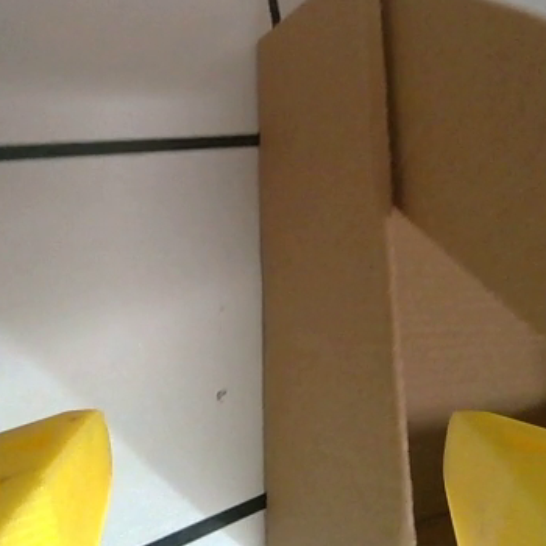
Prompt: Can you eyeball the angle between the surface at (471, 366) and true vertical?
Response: 89°.

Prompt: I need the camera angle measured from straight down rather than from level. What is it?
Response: 34°.

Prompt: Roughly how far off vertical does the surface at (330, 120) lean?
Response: 0°.

